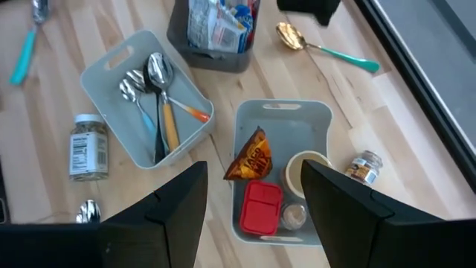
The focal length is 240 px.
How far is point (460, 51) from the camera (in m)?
1.366
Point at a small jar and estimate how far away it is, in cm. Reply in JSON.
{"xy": [365, 167], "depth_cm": 36.3}
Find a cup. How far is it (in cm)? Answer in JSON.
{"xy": [294, 173], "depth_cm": 29.4}
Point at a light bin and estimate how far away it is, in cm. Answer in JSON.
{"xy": [316, 118], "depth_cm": 38.2}
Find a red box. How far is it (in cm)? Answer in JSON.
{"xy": [261, 208], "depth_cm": 31.2}
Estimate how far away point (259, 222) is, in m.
0.308
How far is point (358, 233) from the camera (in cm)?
6.7
